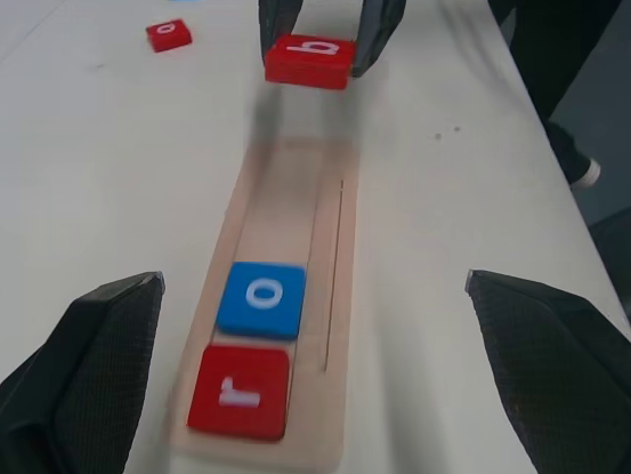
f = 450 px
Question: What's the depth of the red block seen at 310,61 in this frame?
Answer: 17.8 cm

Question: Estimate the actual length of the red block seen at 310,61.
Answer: 3.4 cm

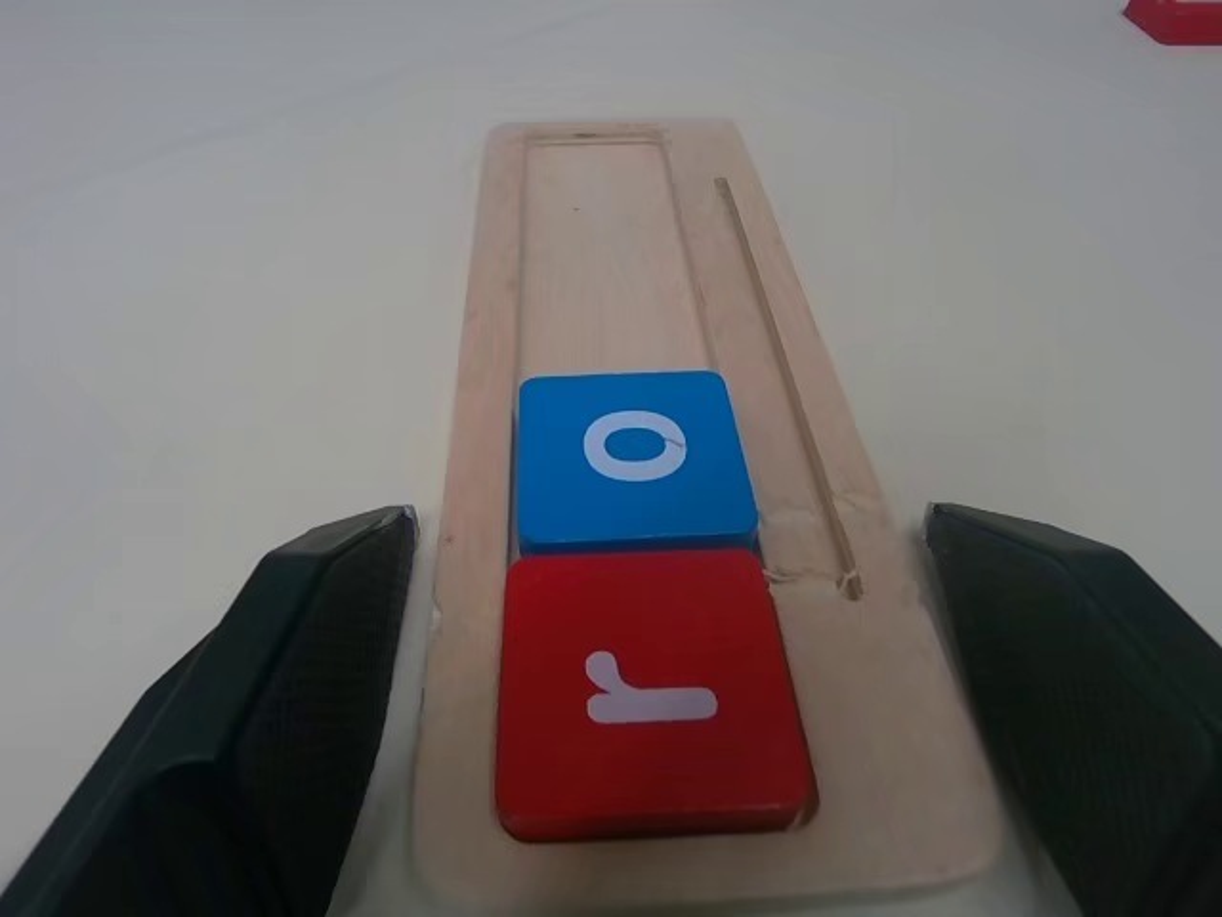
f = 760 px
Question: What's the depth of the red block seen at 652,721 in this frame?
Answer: 7.5 cm

